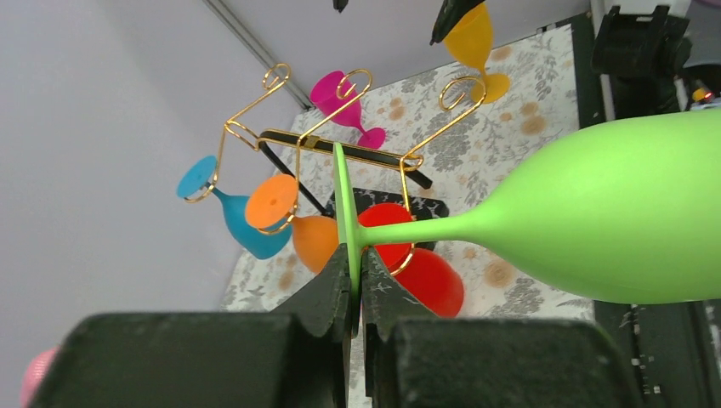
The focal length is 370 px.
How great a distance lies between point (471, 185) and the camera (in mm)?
603

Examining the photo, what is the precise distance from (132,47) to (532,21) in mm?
802

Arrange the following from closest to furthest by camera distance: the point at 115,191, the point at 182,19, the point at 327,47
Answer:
the point at 115,191, the point at 182,19, the point at 327,47

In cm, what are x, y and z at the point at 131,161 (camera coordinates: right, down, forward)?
(-43.6, -8.9, 68.5)

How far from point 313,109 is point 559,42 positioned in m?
0.646

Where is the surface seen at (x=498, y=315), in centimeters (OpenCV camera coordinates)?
(17.7, 14.0, 47.3)

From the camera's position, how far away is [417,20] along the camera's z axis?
2.649 feet

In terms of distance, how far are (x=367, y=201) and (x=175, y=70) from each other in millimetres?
507

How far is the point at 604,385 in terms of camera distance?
30mm

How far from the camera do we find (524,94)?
64.1cm

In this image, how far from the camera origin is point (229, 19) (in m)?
0.888

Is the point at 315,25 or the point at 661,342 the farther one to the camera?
the point at 315,25

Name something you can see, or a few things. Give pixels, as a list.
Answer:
- green glass [612,221]

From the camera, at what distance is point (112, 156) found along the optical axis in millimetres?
658

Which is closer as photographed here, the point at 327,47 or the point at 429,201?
the point at 429,201

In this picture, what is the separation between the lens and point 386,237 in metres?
0.142

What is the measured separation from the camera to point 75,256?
1.958ft

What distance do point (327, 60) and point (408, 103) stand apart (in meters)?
0.287
